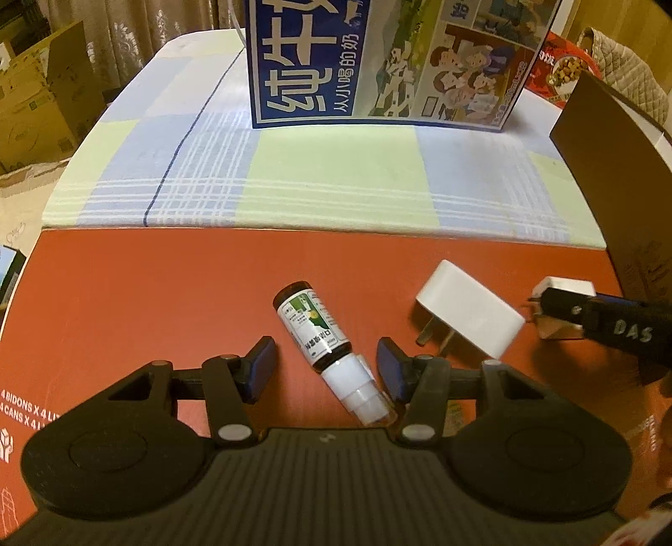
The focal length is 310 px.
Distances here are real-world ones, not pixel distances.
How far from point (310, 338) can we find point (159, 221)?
145 millimetres

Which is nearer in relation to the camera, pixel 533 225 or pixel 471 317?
pixel 471 317

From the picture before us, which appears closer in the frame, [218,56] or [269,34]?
[269,34]

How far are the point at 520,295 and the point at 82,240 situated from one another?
0.34m

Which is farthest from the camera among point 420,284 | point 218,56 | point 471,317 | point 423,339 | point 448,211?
point 218,56

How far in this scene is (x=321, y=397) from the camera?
0.514ft

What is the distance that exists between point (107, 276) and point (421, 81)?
0.30m

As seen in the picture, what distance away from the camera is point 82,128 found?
27.22 inches

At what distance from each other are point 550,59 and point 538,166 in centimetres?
29.0

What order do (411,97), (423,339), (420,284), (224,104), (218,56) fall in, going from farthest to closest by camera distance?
(218,56), (224,104), (411,97), (420,284), (423,339)

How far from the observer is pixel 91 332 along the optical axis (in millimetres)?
160

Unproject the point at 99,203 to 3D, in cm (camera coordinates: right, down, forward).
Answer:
(-19.3, -5.4, 21.1)

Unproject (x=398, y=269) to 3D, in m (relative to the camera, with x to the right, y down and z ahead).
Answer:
(0.046, 0.002, 0.202)

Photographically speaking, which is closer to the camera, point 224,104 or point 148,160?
point 148,160

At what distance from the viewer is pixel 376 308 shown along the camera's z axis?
187 mm

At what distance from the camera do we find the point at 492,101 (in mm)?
262

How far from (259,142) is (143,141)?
0.12 m

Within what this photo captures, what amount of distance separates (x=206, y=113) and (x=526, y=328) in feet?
1.12

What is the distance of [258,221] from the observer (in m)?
0.21

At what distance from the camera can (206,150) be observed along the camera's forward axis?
247 mm

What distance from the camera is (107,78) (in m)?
1.08

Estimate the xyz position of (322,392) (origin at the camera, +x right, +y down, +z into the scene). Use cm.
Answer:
(-0.3, 6.7, 15.8)

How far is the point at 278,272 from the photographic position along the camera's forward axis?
7.64 inches
